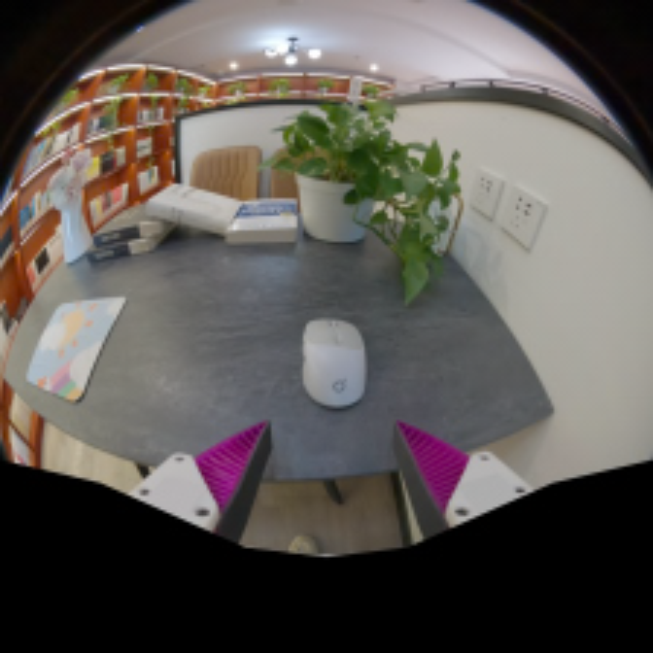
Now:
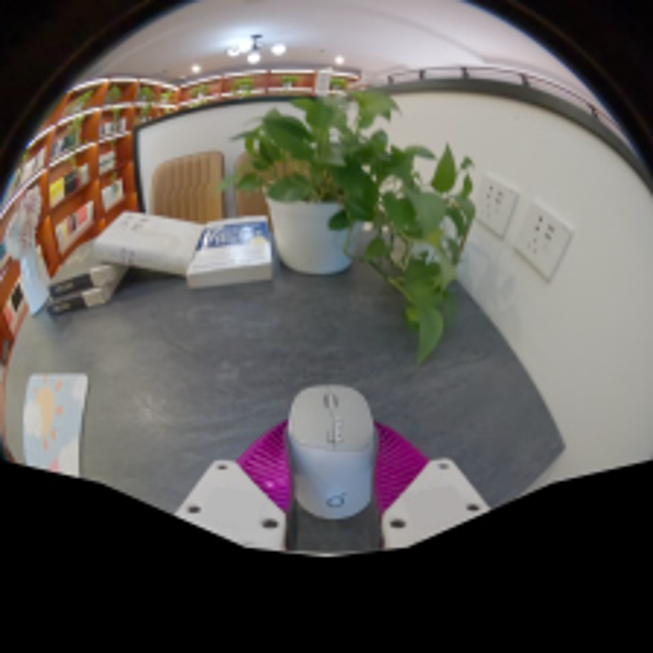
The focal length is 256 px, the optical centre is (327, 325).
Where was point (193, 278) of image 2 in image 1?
[231, 235]
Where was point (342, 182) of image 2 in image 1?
[354, 167]
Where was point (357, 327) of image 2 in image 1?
[359, 278]
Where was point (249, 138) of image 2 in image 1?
[285, 131]
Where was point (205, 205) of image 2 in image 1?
[241, 192]
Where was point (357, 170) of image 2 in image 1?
[365, 158]
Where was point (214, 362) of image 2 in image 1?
[240, 289]
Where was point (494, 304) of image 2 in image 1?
[485, 279]
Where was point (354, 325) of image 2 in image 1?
[357, 276]
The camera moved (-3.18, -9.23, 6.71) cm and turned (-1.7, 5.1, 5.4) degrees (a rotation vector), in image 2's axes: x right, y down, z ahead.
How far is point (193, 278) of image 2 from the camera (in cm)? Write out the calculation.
Same point in image 1: (231, 235)
Lens distortion: too large to triangulate
Depth ≈ 35.7 cm
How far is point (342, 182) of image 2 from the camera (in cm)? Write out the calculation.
Same point in image 1: (354, 167)
Lens distortion: too large to triangulate
Depth ≈ 25.2 cm
